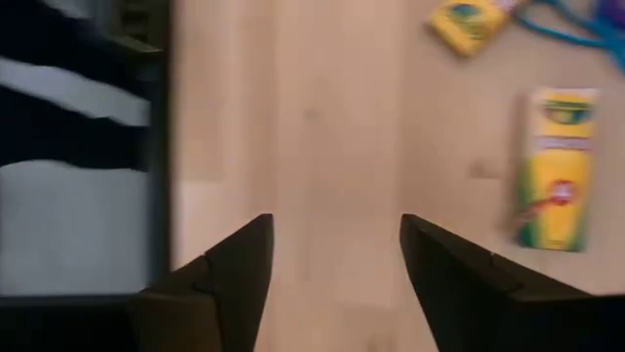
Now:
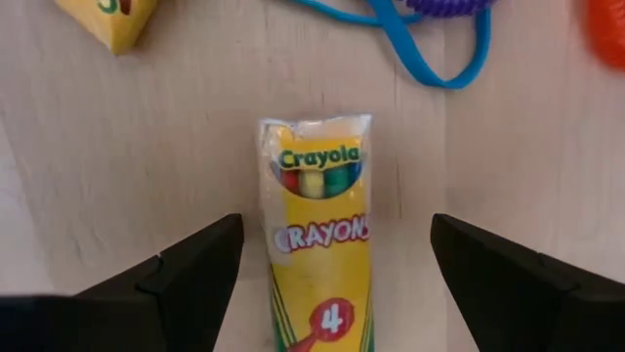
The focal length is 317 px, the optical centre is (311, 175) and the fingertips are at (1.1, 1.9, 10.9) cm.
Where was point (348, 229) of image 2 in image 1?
[580, 143]
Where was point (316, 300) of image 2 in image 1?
[554, 177]
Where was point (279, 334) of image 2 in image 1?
[523, 195]
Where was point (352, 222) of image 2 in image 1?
[582, 140]
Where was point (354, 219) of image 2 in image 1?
[584, 138]
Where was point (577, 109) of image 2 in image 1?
out of view
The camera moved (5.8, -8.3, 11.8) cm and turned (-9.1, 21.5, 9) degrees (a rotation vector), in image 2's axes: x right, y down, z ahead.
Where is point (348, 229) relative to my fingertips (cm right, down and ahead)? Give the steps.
Same point in image 1: (580, 143)
Lens distortion: small
With the camera's turn undone = (580, 143) rotated by (9.1, -21.5, -9) degrees = (415, 75)
Shift in y = 75 - 229 = -154 px
Pixels from centre = 75 - 175 = -100 px
Depth = (focal length * move down - pixels from centre * move ahead) / shift = (317 * (-8.3) - (-100) * 11.8) / (-154) = (-2631.1 - (-1180)) / (-154) = -1451.1 / (-154) = 9.4 cm
Right of the camera = (x - centre x) * depth / focal length = (348 - 311) * 9.4 / 317 = 1.1 cm
Down from the camera = (y - centre y) * depth / focal length = (229 - 175) * 9.4 / 317 = 1.6 cm
Offset = (right, down, depth) - fingertips = (1.1, 1.6, 9.4) - (1.1, 1.9, 10.9) = (0.0, -0.3, -1.5) cm
Would closing now pinch that exact spot? yes
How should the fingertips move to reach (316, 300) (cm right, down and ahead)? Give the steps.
Same point in image 1: (554, 177)
Lens distortion: small
With the camera's turn undone = (554, 177) rotated by (9.1, -21.5, -9) degrees = (399, 106)
Shift in y = 106 - 300 = -194 px
Pixels from centre = 106 - 175 = -69 px
Depth = (focal length * move down - pixels from centre * move ahead) / shift = (317 * (-8.3) - (-69) * 11.8) / (-194) = (-2631.1 - (-814.2)) / (-194) = -1816.9 / (-194) = 9.4 cm
Right of the camera = (x - centre x) * depth / focal length = (316 - 311) * 9.4 / 317 = 0.1 cm
Down from the camera = (y - centre y) * depth / focal length = (300 - 175) * 9.4 / 317 = 3.7 cm
Offset = (right, down, depth) - fingertips = (0.1, 3.7, 9.4) - (1.1, 1.9, 10.9) = (-1.0, 1.8, -1.5) cm
Would closing now pinch that exact spot? maybe
